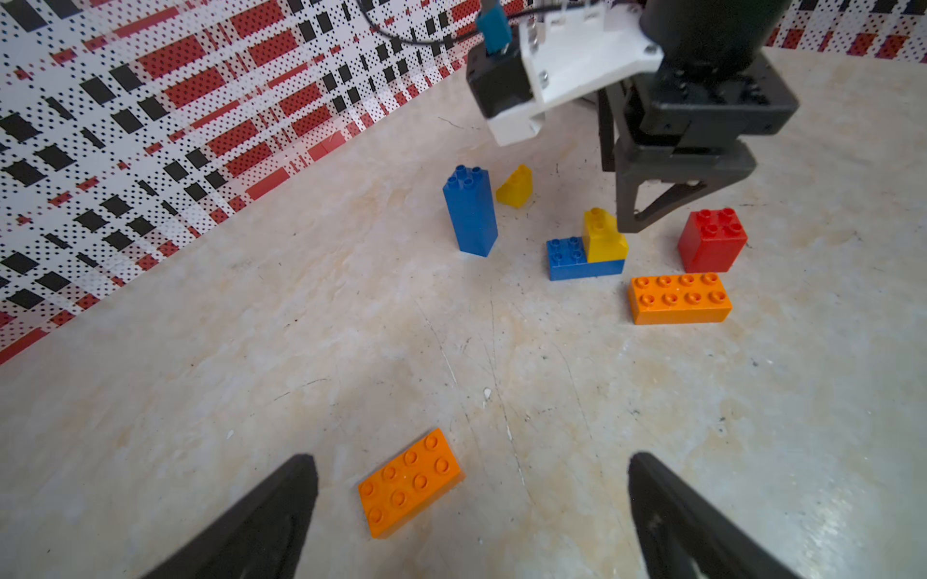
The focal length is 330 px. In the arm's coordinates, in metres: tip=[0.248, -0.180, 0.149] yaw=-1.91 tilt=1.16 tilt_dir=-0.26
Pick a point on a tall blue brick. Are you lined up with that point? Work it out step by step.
Tall blue brick: at (468, 189)
Going straight down, the gripper lands at: (512, 522)
Gap right in the picture ≈ -0.010 m
Gap up in the picture ≈ 0.217 m
Picture right, in the arm's axes = (cos(yaw), sin(yaw)) = (cos(-1.91), sin(-1.91)) = (-0.333, -0.943)
Picture up, in the arm's axes = (-sin(yaw), cos(yaw)) = (0.943, -0.333)
Move = gap right × picture right + gap up × picture up = -0.010 × (-0.333, -0.943) + 0.217 × (0.943, -0.333) = (0.208, -0.063) m
New position = tip + move = (0.248, -0.180) + (0.208, -0.063) = (0.456, -0.243) m
Length of the move = √(0.208² + (-0.063)²) = 0.217 m
Lined up (within 0.02 m)? 0.217 ≥ 0.02, so no
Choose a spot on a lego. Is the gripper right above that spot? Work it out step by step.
Lego: at (423, 473)
Going straight down, the gripper lands at: (512, 522)
Gap right in the picture ≈ -0.053 m
Gap up in the picture ≈ 0.025 m
Picture right, in the arm's axes = (cos(yaw), sin(yaw)) = (cos(-1.91), sin(-1.91)) = (-0.333, -0.943)
Picture up, in the arm's axes = (-sin(yaw), cos(yaw)) = (0.943, -0.333)
Move = gap right × picture right + gap up × picture up = -0.053 × (-0.333, -0.943) + 0.025 × (0.943, -0.333) = (0.041, 0.042) m
New position = tip + move = (0.248, -0.180) + (0.041, 0.042) = (0.289, -0.138) m
Length of the move = √(0.041² + 0.042²) = 0.059 m
Lined up (within 0.02 m)? 0.059 ≥ 0.02, so no
